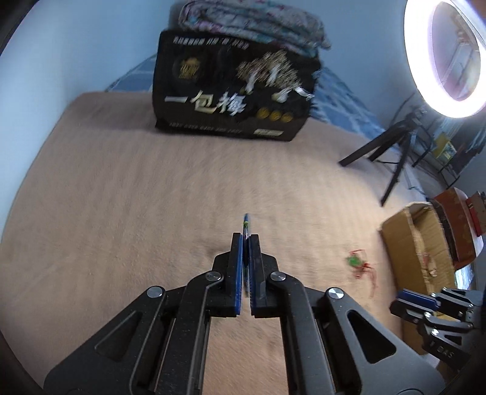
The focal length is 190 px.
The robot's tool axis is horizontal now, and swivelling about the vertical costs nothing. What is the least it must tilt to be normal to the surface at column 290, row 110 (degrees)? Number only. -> 20
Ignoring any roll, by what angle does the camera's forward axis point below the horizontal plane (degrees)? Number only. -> 54
